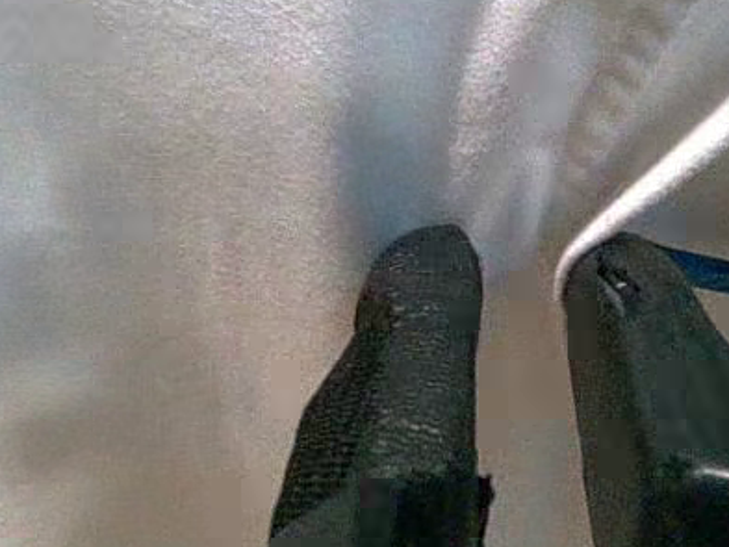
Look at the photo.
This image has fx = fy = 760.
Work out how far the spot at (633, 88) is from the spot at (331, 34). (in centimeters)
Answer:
3.4 cm
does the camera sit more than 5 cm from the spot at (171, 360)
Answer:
yes
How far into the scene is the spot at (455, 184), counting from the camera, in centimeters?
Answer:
9.2 cm
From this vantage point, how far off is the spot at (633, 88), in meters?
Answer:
0.079 m
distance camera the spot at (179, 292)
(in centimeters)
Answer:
11.0 cm
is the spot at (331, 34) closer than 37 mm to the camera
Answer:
no
